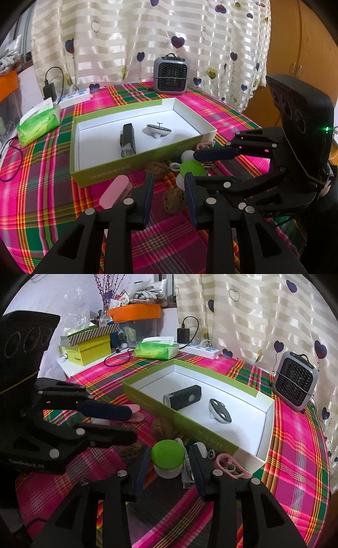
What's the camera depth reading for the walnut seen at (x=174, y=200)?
Its depth is about 0.129 m.
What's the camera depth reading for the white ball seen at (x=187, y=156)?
Its depth is about 0.190 m.
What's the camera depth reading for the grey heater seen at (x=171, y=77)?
Its depth is about 0.385 m.
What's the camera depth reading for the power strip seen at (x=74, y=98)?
Its depth is about 0.322 m.
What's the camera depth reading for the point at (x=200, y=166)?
Its depth is about 0.163 m.
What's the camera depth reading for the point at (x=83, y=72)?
Its depth is about 0.358 m.
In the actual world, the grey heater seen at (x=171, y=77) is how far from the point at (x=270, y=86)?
Roughly 0.337 m.
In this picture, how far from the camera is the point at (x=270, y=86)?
It's roughly 0.102 m from the lens.
